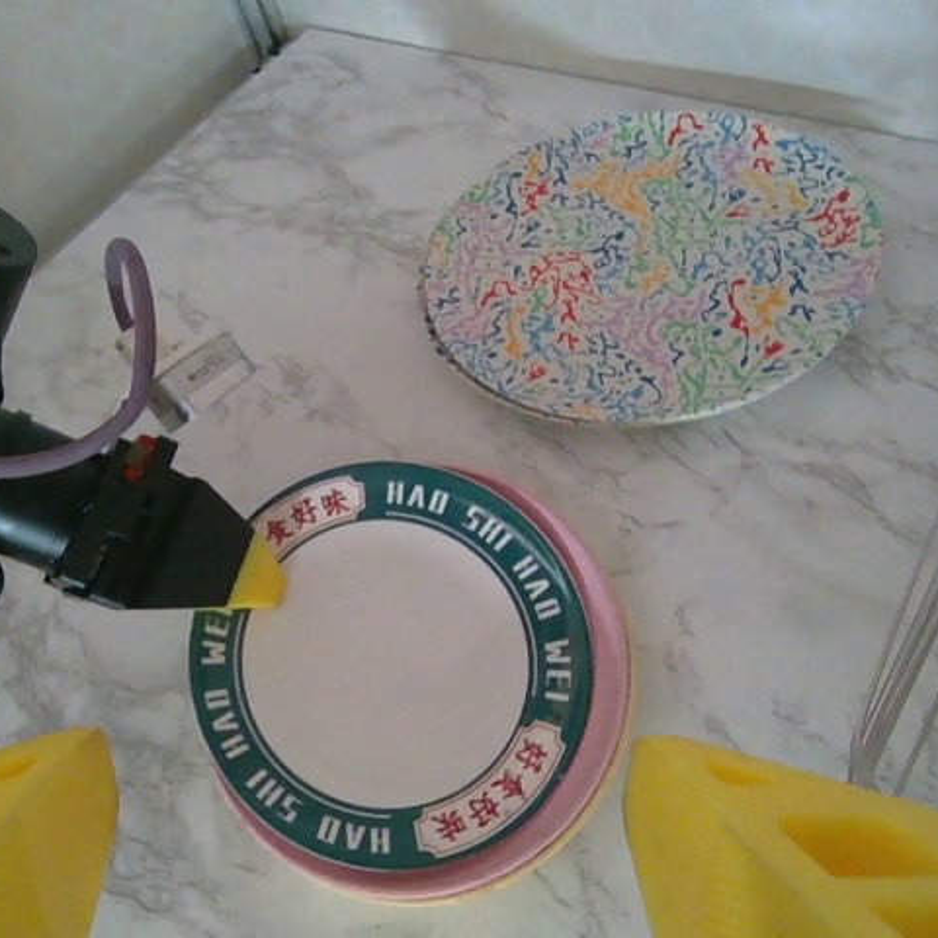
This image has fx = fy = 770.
### Using depth, how far is the green-rimmed plate at [393, 714] from the pink plate at [571, 802] in inches? Digits only.
3.3

### What's the actual width across the green-rimmed plate at [393, 714] in inches? Digits only.
5.7

